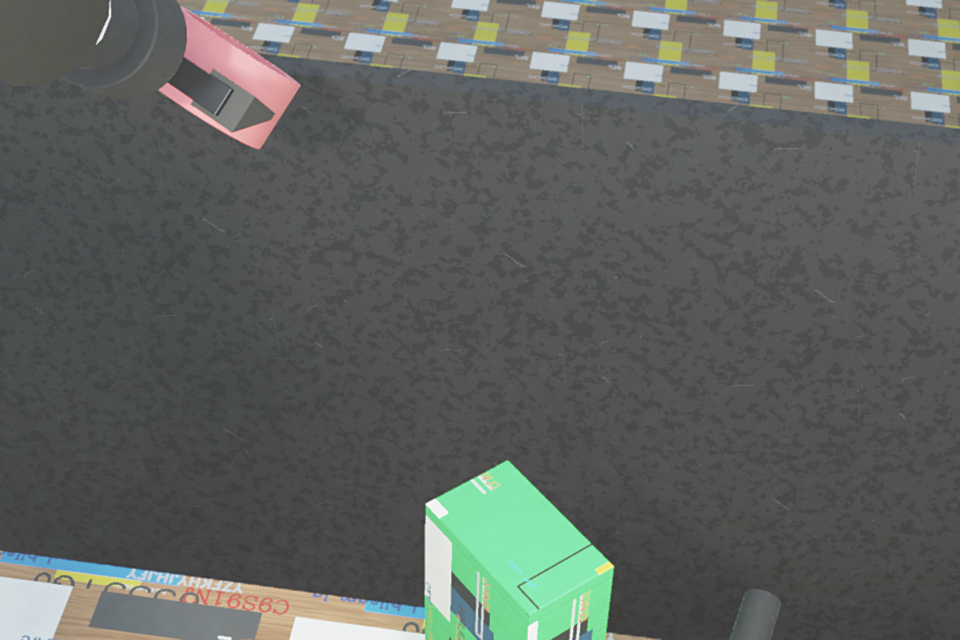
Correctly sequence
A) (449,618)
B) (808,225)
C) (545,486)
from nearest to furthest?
(449,618)
(808,225)
(545,486)

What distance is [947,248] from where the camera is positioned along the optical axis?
128.2cm

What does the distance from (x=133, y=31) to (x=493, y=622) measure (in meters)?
0.392

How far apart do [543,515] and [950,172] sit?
0.407 m

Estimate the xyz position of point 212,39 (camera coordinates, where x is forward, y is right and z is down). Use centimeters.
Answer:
(109.0, -16.3, -17.1)

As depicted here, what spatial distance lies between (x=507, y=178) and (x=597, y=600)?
0.376m

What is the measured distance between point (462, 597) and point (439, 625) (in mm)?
56

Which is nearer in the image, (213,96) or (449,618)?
(213,96)

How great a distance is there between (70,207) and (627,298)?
43.4cm

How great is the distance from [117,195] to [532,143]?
32.8 cm

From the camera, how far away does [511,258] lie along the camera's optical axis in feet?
4.426

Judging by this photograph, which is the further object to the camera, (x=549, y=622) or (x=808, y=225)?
(x=808, y=225)

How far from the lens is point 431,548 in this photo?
107.4 centimetres

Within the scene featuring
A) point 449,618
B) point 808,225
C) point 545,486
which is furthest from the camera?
point 545,486

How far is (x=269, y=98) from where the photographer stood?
3.651 ft

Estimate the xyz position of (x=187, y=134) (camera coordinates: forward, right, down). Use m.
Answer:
(1.314, -0.215, -0.136)

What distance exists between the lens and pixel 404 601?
1649mm

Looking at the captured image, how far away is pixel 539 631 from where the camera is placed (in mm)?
1014

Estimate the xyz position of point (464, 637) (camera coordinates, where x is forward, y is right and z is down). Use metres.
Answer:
(1.087, -0.009, 0.193)

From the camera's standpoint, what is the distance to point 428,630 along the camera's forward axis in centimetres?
113.1

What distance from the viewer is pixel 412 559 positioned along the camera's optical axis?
1.606m

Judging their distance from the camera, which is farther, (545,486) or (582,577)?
(545,486)

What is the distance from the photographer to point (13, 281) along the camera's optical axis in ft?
4.736
